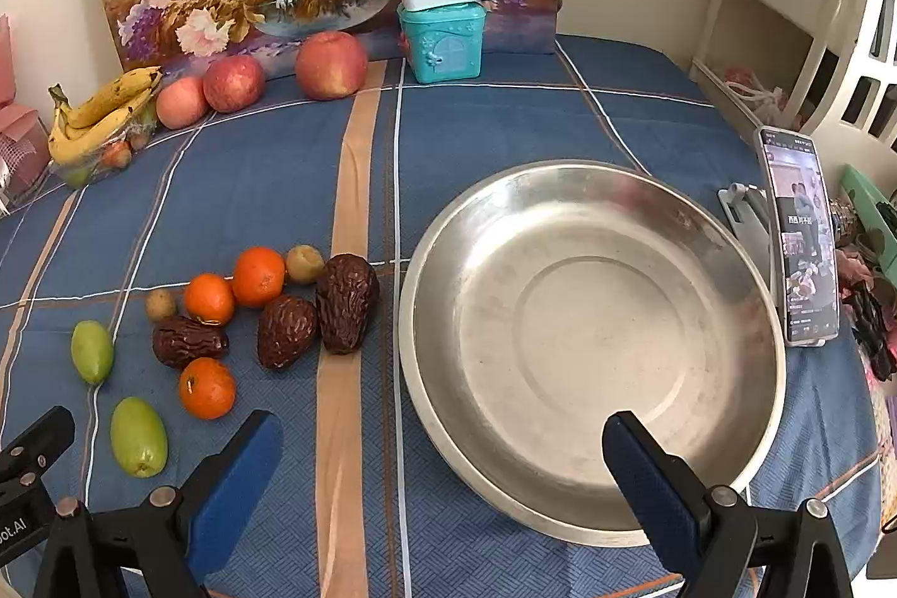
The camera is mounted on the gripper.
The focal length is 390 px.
(1) If the picture were rotated 90 degrees to the left, would the orange at (205,381) sit below or above the wrinkled date at (348,284)?
Solution: below
(2) Compared with the wrinkled date at (348,284), does the orange at (205,381) have more room between it and the photo's bottom edge?
Solution: no
